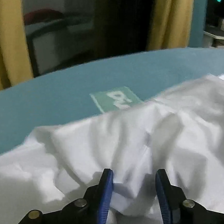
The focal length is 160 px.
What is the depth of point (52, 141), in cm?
13.7
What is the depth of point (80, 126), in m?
0.144
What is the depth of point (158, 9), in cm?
60.6
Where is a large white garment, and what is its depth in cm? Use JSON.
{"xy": [188, 144], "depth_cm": 13.4}
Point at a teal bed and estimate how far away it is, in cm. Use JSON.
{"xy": [54, 102], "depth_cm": 18.2}
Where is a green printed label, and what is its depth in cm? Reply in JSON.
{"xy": [115, 98], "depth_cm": 19.7}
